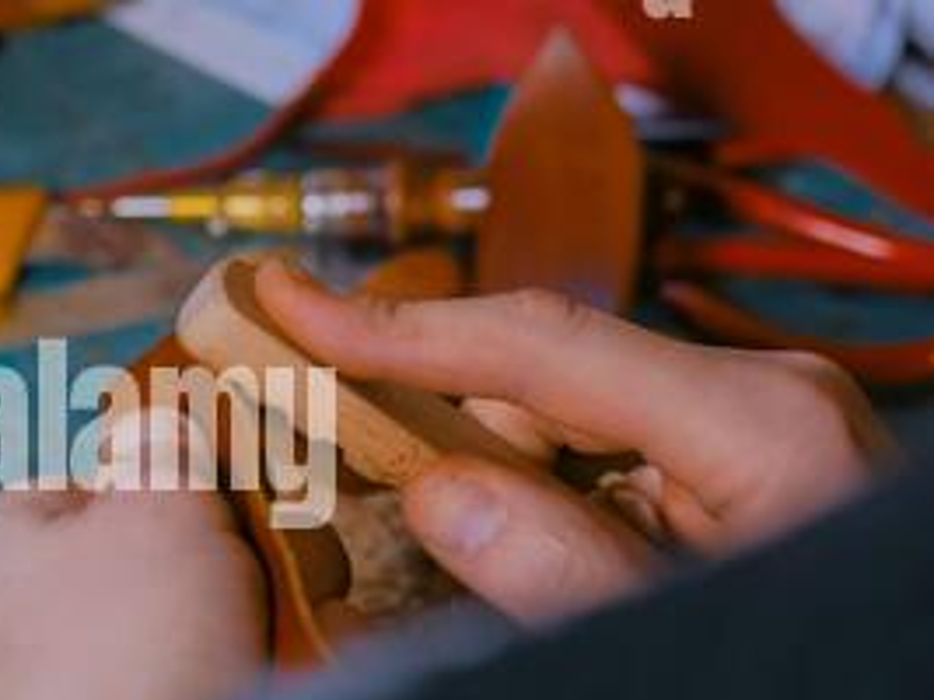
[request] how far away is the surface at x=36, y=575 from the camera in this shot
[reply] About 66.4 cm
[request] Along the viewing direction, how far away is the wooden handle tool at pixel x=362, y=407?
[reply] About 67.8 cm
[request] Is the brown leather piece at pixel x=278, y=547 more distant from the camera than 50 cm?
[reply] Yes
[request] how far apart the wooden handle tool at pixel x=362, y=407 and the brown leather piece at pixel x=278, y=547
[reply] About 3.2 cm
